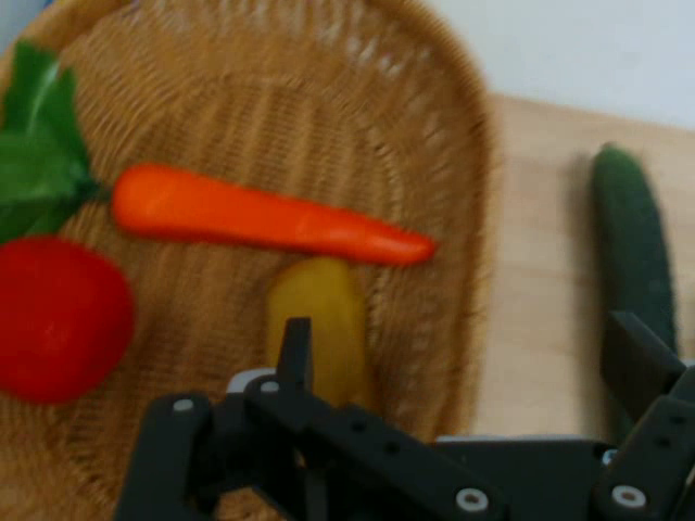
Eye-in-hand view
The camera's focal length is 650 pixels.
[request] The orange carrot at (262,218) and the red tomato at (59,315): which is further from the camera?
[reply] The orange carrot, it's more distant.
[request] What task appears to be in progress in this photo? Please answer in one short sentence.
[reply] The gripper appears to be moving produce into or out of a container.
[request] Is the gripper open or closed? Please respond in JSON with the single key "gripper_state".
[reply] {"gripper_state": "open"}
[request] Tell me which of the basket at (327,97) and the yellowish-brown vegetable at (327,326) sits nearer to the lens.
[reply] The closer one is the yellowish-brown vegetable.
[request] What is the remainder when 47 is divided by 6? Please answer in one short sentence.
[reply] The remainder is 5.
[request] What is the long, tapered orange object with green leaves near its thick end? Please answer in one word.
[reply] Carrot
